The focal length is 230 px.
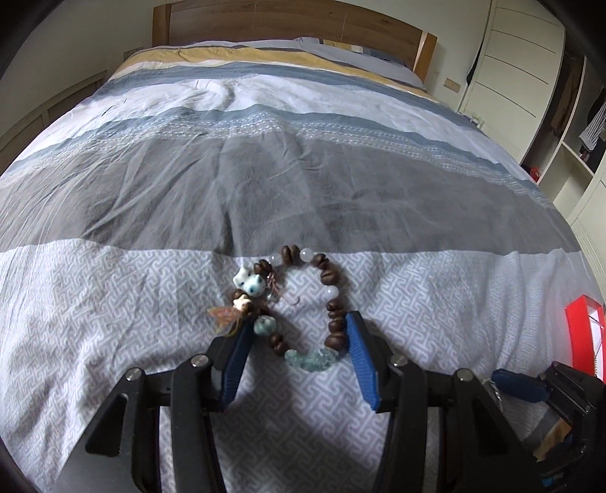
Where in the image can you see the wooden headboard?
[287, 27]

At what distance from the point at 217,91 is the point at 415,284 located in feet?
1.51

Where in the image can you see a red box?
(583, 334)

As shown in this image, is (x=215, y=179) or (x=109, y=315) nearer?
(x=109, y=315)

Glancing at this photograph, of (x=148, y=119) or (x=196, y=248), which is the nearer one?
(x=196, y=248)

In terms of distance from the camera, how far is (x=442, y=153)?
0.31 metres

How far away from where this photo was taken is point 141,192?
147 millimetres

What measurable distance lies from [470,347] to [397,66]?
4.943ft

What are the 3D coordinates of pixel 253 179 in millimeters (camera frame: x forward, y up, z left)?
(168, 57, 35)

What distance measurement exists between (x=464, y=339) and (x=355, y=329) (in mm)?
84

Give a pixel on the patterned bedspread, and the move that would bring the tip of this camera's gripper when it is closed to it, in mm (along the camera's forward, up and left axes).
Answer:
(114, 303), offset (-38, 9, 98)

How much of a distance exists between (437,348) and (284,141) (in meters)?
0.22

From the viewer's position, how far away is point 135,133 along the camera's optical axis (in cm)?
21.1

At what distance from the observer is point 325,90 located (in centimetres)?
42.8

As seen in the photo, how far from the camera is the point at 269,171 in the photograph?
17.6 centimetres

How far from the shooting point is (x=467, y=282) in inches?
5.59

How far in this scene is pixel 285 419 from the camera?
79 millimetres

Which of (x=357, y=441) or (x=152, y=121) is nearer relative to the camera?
(x=357, y=441)

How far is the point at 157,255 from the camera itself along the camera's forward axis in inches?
4.58

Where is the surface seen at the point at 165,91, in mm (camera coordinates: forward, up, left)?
(365, 374, 307)
